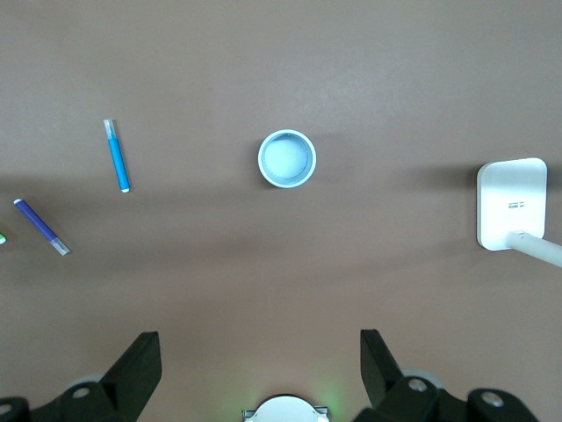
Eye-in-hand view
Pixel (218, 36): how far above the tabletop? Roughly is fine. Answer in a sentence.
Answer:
Its height is 0 mm.
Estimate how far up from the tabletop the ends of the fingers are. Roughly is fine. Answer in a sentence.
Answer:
I'd estimate 483 mm.
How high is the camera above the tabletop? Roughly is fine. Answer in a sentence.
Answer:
The camera is at 629 mm.
